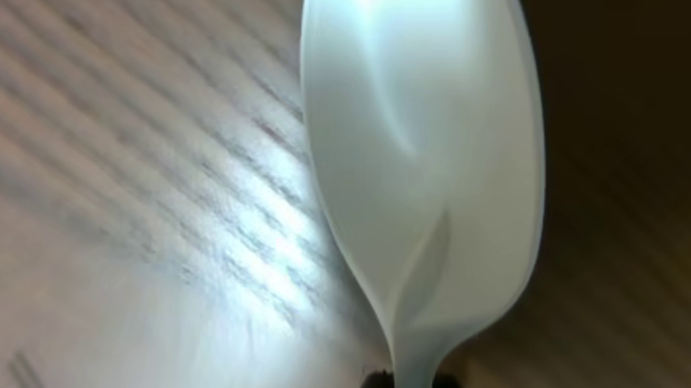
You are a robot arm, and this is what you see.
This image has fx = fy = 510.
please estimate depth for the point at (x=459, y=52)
About 7.9 centimeters.
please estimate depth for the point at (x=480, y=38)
About 7.8 centimeters.
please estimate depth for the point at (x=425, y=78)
About 8.2 centimeters.
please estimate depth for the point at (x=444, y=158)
About 8.5 centimeters.
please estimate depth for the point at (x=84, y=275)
About 11.6 centimeters.
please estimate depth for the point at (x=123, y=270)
About 11.4 centimeters.
